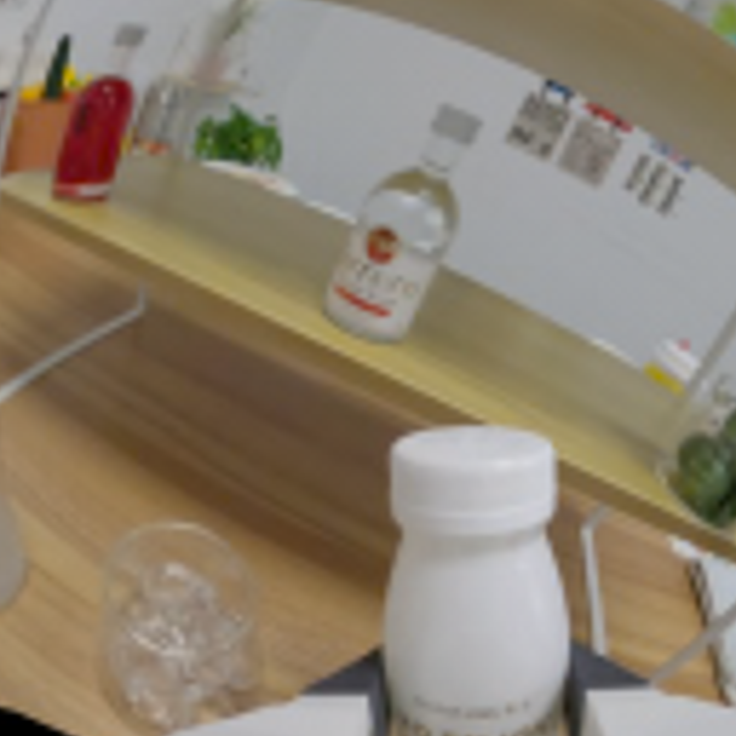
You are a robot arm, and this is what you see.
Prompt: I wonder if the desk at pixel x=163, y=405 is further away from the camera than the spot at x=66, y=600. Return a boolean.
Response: True

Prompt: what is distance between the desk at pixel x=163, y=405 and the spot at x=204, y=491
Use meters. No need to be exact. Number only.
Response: 0.09

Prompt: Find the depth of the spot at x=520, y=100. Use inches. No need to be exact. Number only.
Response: 66

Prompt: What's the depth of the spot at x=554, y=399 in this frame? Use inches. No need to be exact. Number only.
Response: 9

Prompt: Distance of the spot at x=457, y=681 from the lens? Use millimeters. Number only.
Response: 86

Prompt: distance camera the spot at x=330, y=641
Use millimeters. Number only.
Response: 249

